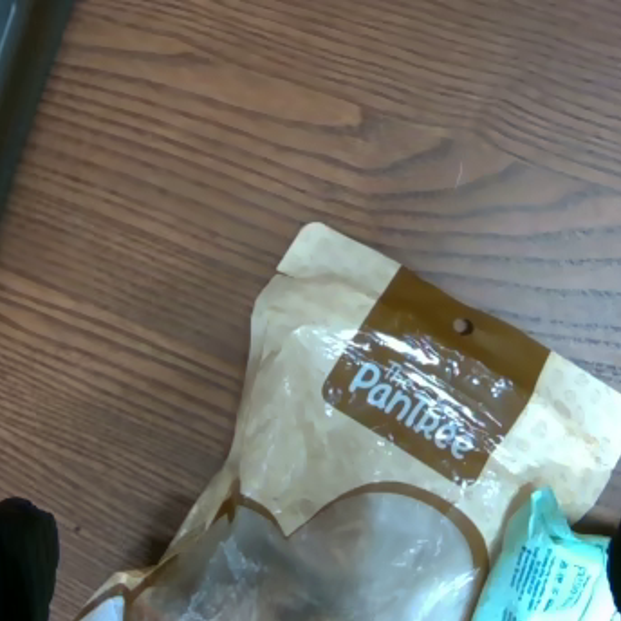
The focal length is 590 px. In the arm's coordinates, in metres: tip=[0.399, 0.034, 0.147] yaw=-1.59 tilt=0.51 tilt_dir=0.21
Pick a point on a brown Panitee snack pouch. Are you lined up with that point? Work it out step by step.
Brown Panitee snack pouch: at (419, 416)
Where the gripper would land: (367, 429)
Error right in the picture ~ 0.019 m
Error up in the picture ~ 0.005 m
Picture right, in the arm's axes = (cos(yaw), sin(yaw)) = (cos(-1.59), sin(-1.59)) = (-0.019, -1.000)
Picture up, in the arm's axes = (-sin(yaw), cos(yaw)) = (1.000, -0.019)
Move = error right * picture right + error up * picture up = 0.019 * (-0.019, -1.000) + 0.005 * (1.000, -0.019) = (0.005, -0.019) m
Goal = tip + move = (0.399, 0.034) + (0.005, -0.019) = (0.404, 0.015) m
Distance to move = sqrt(0.005**2 + (-0.019)**2) = 0.01965 m
Lined up (within 0.02 m)? 0.01965 < 0.02, so yes
